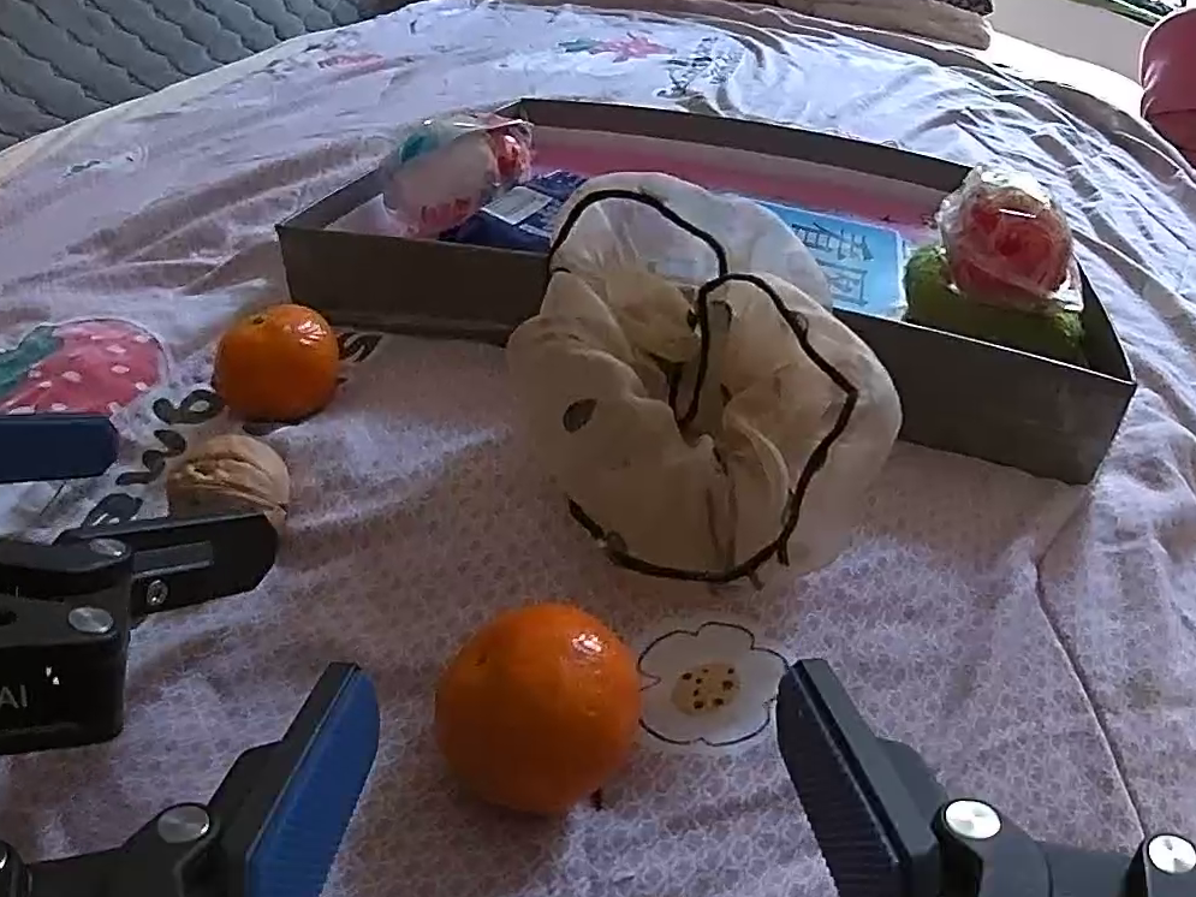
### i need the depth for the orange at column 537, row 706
That's 117 millimeters.

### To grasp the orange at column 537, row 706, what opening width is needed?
It's about 36 millimeters across.

